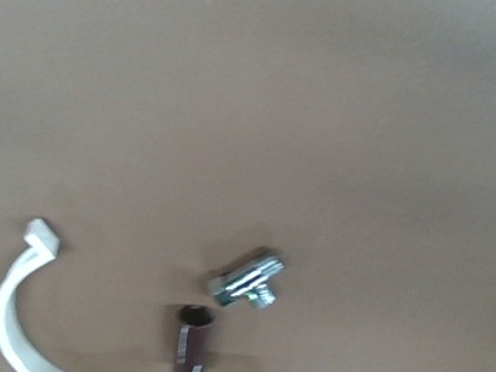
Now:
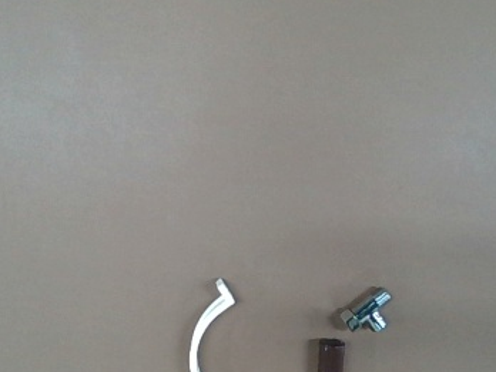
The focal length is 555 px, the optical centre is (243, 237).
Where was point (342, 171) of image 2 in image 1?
[232, 75]
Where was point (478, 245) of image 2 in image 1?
[423, 206]
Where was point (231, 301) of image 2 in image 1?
[51, 255]
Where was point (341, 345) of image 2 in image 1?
[206, 321]
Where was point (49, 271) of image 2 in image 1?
out of view
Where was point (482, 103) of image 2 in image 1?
out of view
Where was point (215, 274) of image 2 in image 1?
[34, 211]
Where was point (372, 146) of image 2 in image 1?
[285, 37]
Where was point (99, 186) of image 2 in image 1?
out of view
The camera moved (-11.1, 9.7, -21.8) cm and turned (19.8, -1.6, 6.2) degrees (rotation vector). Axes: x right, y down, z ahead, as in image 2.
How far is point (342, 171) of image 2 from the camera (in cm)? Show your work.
Match in image 1: (232, 75)
Lens distortion: small
With the camera's turn undone = (232, 75) rotated by (-19.8, 1.6, -6.2) degrees = (241, 272)
Disparity in x = 241 - 342 = -101 px
Pixels from centre = 241 - 243 = -2 px
Depth = (focal length * move right - pixels from centre * move ahead) / disparity = (555 * (-11.1) - (-2) * (-21.8)) / (-101) = (-6160.5 - 43.6) / (-101) = -6204.1 / (-101) = 61.4 cm
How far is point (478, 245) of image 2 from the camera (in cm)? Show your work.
Match in image 1: (423, 206)
Lens distortion: small
With the camera's turn undone = (423, 206) rotated by (-19.8, 1.6, -6.2) degrees = (453, 381)
Disparity in y = 381 - 245 = 136 px
Pixels from centre = 381 - 237 = 144 px
Depth = (focal length * move down - pixels from centre * move ahead) / disparity = (555 * 9.7 - 144 * (-21.8)) / 136 = (5383.5 - (-3139.2)) / 136 = 8522.7 / 136 = 62.7 cm
